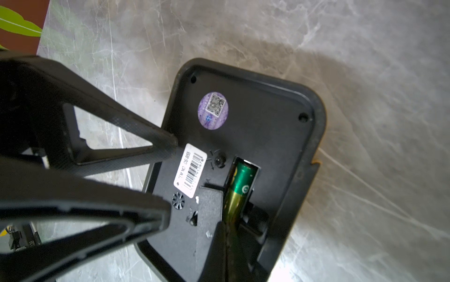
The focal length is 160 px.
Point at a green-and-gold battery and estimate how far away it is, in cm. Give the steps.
Position in the image: (246, 169)
Edges: (227, 188), (248, 196)
Size in the image = √((248 - 227)² + (196 - 188)²) = 22 px
Real size ≈ 1.4 cm
Distance from the camera = focal length · real size / size in the image = 160 · 1.4 / 22 = 10.2 cm
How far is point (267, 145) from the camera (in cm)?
9.0
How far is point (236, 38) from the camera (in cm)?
13.8
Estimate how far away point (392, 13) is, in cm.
9.5
